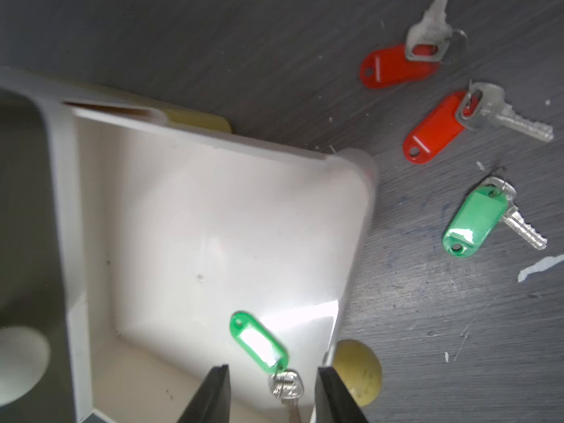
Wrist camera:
Q: Starting a slow downward pan at the top of the picture, which would a viewer see before the other: the red tag at 387,69 or the green tag at 252,336?
A: The red tag
Q: Suppose the silver key at 492,111 gets bumped leftward in the photo. Does that move it toward the centre?
A: Yes
Q: If the red tag at 387,69 and the green tag at 252,336 were packed in a box in reverse order from how the photo shows them, which side would the green tag at 252,336 be on, left or right?
A: Right
Q: Were this image turned on its side counterclockwise, would the green tag at 252,336 be shown below or above the silver key at 492,111?
A: Below
Q: If the image were rotated 180 degrees, which side would the red tag at 387,69 be on, left or right?
A: Left
